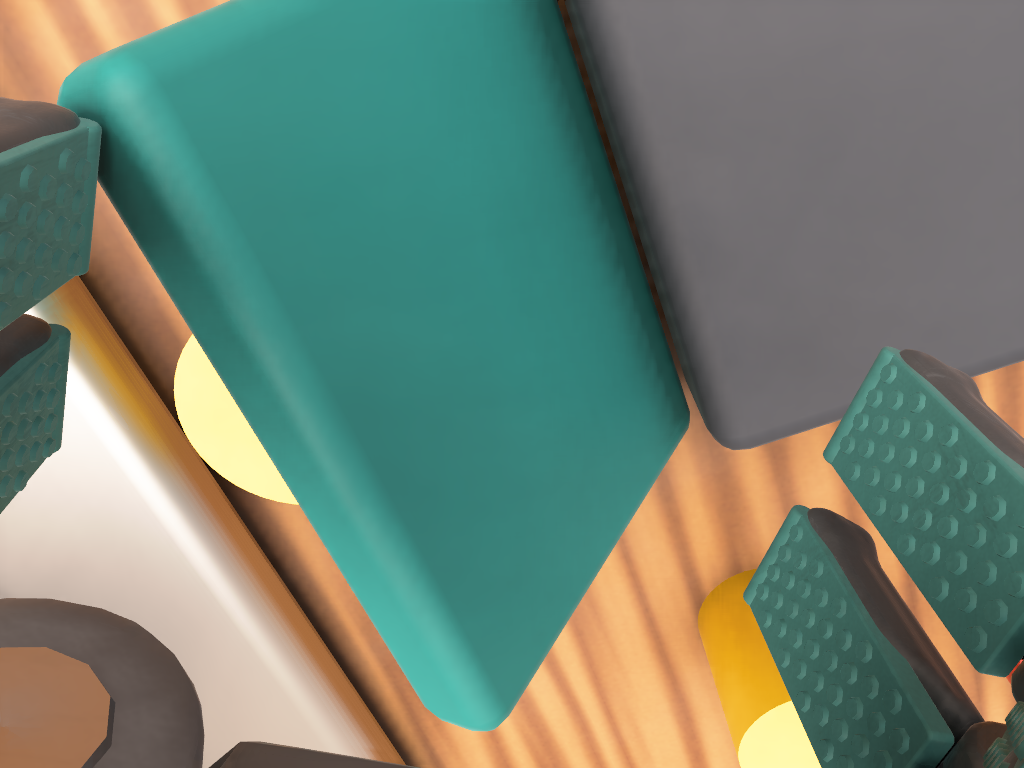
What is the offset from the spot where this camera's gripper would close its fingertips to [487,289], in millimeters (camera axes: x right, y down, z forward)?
(2, -18, 25)

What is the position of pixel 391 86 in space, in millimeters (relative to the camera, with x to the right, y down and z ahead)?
(-19, -47, 136)

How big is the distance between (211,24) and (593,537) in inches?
4.71

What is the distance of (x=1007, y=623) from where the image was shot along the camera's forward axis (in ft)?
0.312

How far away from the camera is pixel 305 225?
0.403 feet

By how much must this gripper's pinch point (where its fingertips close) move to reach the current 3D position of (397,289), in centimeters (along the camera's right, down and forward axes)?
(-1.2, -1.6, 0.8)

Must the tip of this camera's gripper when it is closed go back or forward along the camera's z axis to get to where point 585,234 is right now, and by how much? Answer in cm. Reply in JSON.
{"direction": "forward", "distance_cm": 5.0}

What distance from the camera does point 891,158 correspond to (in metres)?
0.169

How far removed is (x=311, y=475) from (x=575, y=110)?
9.3 centimetres

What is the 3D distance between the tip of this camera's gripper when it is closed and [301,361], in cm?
2.5

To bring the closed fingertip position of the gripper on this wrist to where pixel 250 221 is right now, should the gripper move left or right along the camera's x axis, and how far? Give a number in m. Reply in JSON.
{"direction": "left", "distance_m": 0.029}

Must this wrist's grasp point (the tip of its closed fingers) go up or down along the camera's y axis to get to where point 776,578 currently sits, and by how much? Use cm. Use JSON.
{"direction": "down", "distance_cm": 3.0}

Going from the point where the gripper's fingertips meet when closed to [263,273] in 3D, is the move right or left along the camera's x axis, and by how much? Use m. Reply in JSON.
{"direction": "left", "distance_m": 0.028}

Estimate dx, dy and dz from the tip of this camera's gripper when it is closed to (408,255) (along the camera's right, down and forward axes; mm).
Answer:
(-10, -22, 10)

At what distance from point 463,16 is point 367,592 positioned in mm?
100

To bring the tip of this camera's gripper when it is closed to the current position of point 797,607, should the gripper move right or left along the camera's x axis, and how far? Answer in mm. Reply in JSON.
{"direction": "right", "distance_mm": 50}

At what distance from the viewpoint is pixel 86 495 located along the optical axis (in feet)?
0.720

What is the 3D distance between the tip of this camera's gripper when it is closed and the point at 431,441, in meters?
0.018

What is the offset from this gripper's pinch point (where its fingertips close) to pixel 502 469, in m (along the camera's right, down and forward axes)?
(0.005, 0.014, 0.029)

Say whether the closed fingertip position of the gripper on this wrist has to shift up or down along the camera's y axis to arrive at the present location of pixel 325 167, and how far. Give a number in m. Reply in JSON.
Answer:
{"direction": "up", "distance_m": 0.033}
